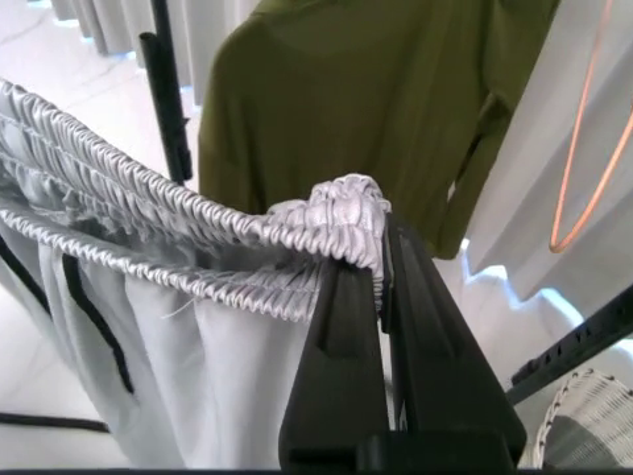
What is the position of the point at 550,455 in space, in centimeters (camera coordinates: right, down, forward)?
(48.8, 45.5, 85.5)

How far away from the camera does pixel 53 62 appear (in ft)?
5.727

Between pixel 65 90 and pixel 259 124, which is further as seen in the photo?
pixel 65 90

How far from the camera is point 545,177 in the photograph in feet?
3.351

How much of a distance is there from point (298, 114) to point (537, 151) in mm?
831

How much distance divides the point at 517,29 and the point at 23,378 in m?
1.189

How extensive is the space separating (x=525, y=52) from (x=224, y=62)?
14.29 inches

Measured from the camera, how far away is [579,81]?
2.867 ft

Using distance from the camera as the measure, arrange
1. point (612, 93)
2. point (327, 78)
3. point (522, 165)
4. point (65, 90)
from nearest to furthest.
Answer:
1. point (327, 78)
2. point (612, 93)
3. point (522, 165)
4. point (65, 90)

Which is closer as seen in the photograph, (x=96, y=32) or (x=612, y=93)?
(x=612, y=93)

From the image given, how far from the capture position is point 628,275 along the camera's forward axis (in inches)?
42.11

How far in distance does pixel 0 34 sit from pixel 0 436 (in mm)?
1666

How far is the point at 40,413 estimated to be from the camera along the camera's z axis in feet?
3.164

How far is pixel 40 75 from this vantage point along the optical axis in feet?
5.535

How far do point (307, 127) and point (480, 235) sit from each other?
1.001 meters

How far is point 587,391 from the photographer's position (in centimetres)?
73.6

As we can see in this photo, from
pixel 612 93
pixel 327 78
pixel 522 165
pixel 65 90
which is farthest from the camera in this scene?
pixel 65 90

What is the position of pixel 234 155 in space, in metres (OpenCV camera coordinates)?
(-0.077, -0.078, 0.406)

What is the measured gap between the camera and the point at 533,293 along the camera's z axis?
4.124ft

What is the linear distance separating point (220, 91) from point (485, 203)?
1016 millimetres

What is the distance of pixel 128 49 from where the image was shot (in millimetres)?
1798

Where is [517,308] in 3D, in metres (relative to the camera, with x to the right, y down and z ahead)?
(0.618, 0.217, 1.276)

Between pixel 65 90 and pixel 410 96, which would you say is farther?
pixel 65 90
